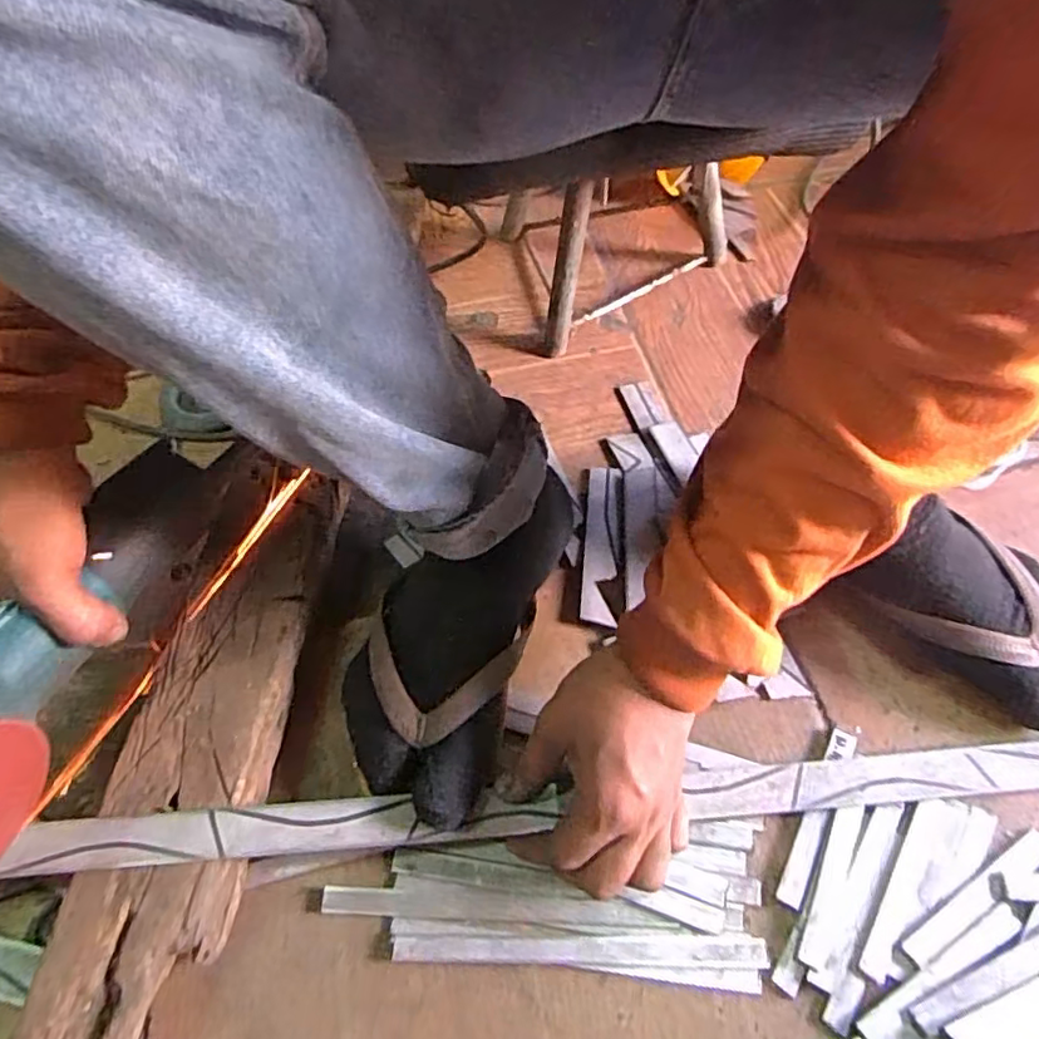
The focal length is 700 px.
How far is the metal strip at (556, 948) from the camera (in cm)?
35.6
